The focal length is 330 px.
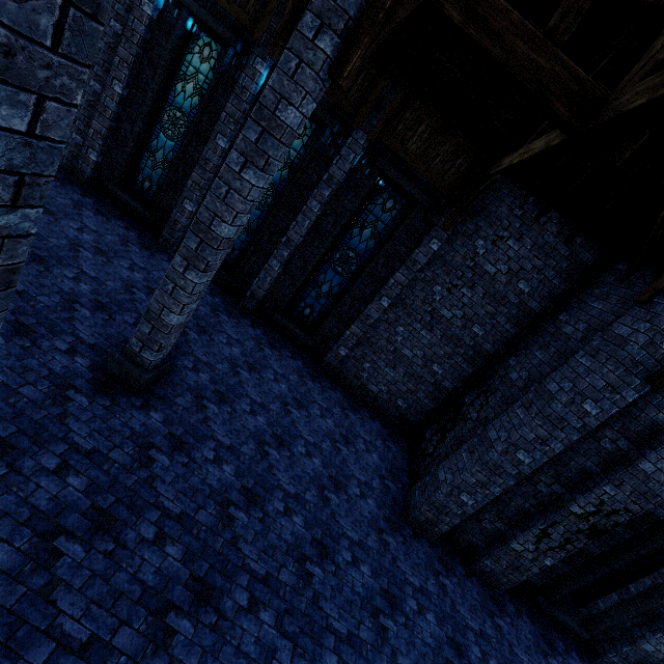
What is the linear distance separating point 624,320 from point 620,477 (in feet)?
9.68

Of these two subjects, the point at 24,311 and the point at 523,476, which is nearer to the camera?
the point at 24,311

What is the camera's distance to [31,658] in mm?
2969

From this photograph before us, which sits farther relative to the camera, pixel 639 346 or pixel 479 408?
pixel 479 408

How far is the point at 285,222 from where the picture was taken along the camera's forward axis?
30.3 ft

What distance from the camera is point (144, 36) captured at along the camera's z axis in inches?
325

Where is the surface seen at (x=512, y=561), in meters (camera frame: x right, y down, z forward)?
(3.94, 5.03, 7.26)

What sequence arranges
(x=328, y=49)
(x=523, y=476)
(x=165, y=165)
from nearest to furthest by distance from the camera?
(x=328, y=49) < (x=523, y=476) < (x=165, y=165)

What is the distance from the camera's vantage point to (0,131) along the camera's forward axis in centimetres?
152

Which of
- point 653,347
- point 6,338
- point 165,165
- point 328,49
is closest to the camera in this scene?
point 328,49

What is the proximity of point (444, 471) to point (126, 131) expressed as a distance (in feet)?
39.7

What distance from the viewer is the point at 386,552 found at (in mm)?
6441

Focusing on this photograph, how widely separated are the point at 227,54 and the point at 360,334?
25.5 feet

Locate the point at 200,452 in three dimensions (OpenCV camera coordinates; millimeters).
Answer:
(-2199, 2025, 5562)

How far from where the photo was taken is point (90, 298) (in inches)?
261

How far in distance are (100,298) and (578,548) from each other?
11099mm

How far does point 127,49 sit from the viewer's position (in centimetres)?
831

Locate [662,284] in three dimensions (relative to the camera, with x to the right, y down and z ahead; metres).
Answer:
(5.59, -0.80, 5.62)

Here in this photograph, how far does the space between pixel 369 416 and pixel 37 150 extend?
9.41m

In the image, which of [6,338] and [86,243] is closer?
[6,338]

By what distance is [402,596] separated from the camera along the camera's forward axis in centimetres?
591

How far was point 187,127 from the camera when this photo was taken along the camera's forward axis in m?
9.13

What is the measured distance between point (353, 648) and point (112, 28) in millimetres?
13853
